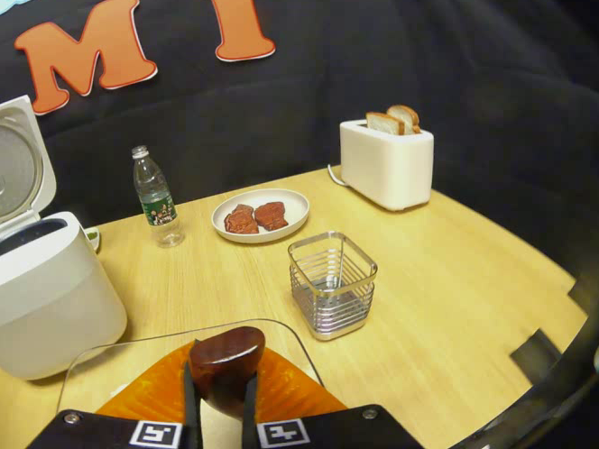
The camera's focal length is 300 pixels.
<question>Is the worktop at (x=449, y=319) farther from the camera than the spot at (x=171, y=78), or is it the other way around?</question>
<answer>As for the worktop at (x=449, y=319) and the spot at (x=171, y=78), the farther away is the spot at (x=171, y=78).</answer>
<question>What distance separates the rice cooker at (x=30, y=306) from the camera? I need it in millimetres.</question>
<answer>In this image, the depth of the rice cooker at (x=30, y=306) is roughly 184 mm.</answer>
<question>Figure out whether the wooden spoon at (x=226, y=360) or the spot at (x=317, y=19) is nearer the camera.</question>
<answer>Of the wooden spoon at (x=226, y=360) and the spot at (x=317, y=19), the one nearer the lens is the wooden spoon at (x=226, y=360).</answer>
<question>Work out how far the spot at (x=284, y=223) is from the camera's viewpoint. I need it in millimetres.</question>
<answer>The spot at (x=284, y=223) is at a depth of 555 mm.</answer>
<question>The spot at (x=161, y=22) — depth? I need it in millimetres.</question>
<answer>The range from the camera to the spot at (x=161, y=22) is 496 mm.</answer>
